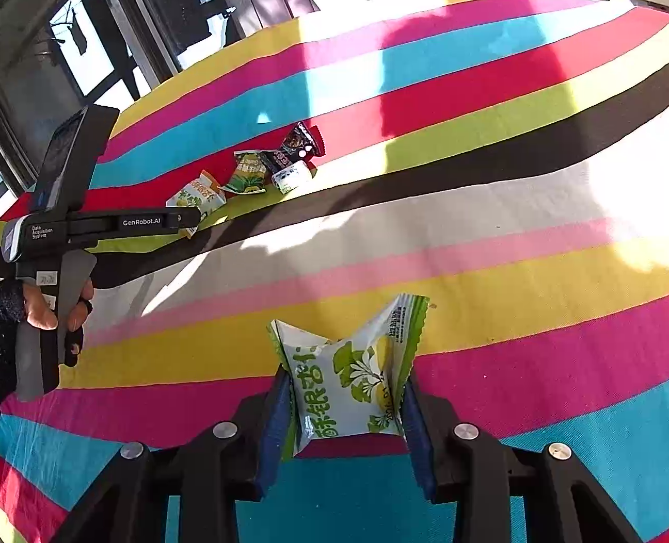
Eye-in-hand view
What's the range from the camera to the spot at pixel (x=123, y=203)?
a: 70 cm
b: 35 cm
b
What's the range from the camera to the spot at pixel (x=95, y=164)?
a: 28 cm
b: 17 cm
b
What's the range from the camera to the spot at pixel (x=543, y=287)?
a: 28 cm
b: 13 cm
b
